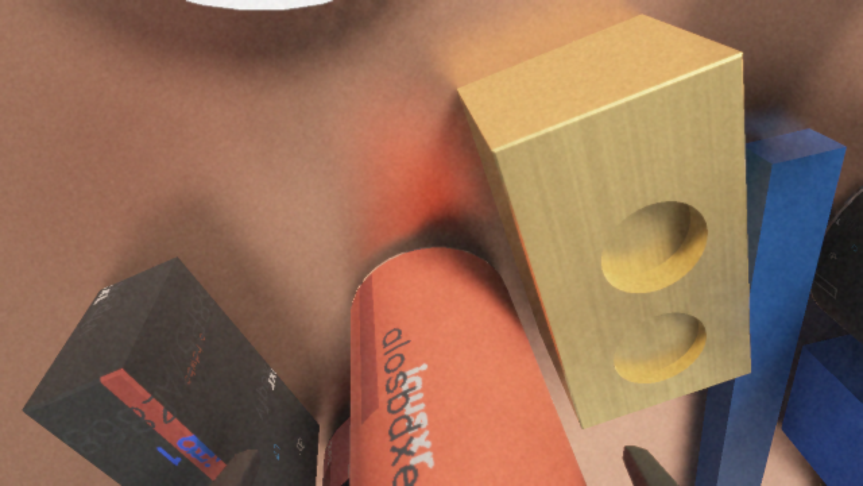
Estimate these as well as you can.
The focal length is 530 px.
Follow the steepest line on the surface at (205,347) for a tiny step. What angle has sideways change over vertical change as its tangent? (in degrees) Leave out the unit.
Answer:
0
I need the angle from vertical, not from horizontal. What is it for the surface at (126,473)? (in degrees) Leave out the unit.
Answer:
90
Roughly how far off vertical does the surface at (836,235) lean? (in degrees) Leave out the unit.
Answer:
0
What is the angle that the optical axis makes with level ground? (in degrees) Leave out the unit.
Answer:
57
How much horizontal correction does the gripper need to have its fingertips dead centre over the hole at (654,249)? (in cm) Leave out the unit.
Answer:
6
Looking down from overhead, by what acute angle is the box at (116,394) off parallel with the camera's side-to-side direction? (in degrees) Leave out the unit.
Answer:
68
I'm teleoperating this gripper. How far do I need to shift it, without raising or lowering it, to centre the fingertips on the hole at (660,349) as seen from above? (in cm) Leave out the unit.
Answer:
6
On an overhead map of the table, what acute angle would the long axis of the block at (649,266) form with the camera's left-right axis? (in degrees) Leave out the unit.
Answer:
70
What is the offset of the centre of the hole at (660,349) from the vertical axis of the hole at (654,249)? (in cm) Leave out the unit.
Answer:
3
